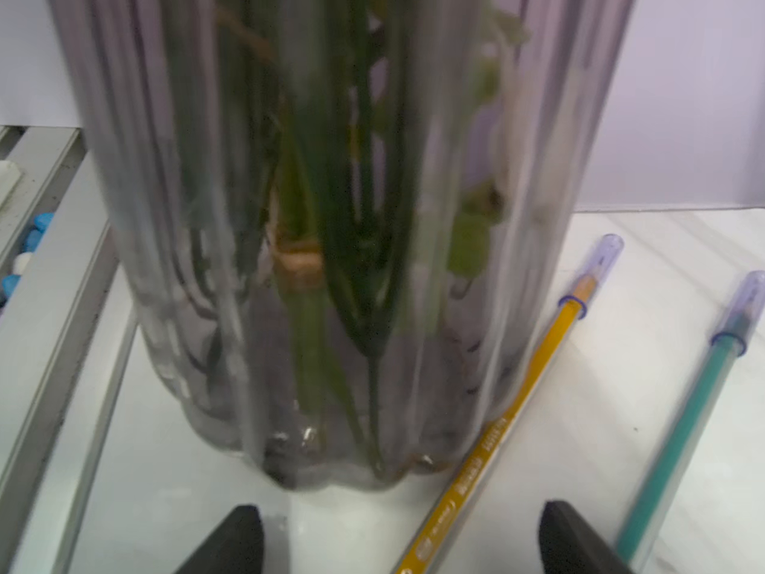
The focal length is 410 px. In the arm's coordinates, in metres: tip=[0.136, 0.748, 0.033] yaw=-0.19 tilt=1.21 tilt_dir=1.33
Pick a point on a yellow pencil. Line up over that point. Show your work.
Yellow pencil: pixel (418, 558)
Going straight down, the gripper lands at: (394, 538)
Gap right in the picture ≈ 0.006 m
Gap up in the picture ≈ -0.005 m
Picture right, in the arm's axes = (cos(yaw), sin(yaw)) = (cos(-0.19), sin(-0.19)) = (0.982, -0.189)
Picture up, in the arm's axes = (-sin(yaw), cos(yaw)) = (0.189, 0.982)
Move = gap right · picture right + gap up · picture up = 0.006 · (0.982, -0.189) + (-0.005) · (0.189, 0.982) = (0.005, -0.006) m
Target = tip + move = (0.136, 0.748) + (0.005, -0.006) = (0.141, 0.742) m
Length of the move = √(0.005² + (-0.006)²) = 0.008 m
Lined up already (within 0.02 m)? 0.008 < 0.02, so yes
